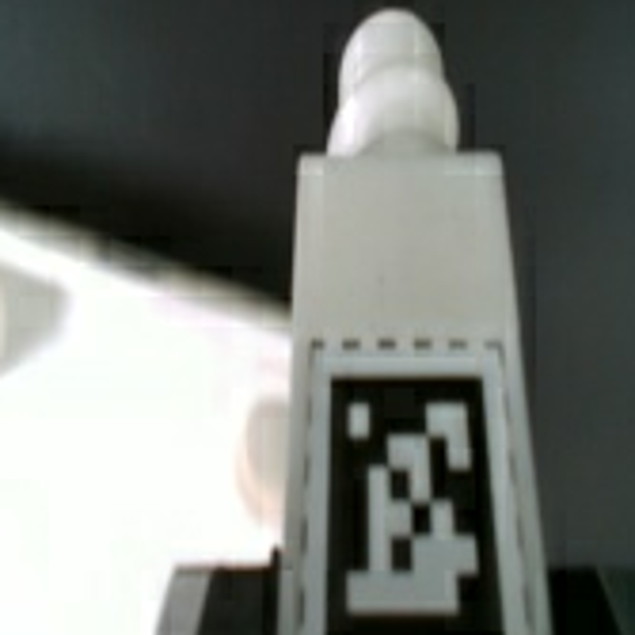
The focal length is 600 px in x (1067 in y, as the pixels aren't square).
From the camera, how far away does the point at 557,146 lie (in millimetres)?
212

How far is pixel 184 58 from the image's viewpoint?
21.2 cm

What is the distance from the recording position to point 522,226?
0.705 feet

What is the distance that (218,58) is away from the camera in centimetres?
21.2

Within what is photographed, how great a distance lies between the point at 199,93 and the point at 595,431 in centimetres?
16.2

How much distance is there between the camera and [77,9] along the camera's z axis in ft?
0.694

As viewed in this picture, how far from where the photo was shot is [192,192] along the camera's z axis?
216 mm

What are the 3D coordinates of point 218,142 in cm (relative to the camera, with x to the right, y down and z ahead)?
(-3.5, -3.5, 21.4)

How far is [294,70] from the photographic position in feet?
0.695

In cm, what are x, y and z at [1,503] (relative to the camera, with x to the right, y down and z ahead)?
(-11.1, 3.7, 22.2)

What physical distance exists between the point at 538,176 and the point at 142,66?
5.60 inches

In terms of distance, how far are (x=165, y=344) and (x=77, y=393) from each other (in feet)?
0.104

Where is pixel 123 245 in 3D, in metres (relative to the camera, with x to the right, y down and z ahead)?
(-0.068, -0.014, 0.217)

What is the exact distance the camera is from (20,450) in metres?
0.220

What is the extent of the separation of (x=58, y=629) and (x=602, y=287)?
0.210 meters

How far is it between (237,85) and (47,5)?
2.58 inches

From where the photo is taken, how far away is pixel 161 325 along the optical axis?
0.216 metres

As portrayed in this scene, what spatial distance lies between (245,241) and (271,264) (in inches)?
0.41
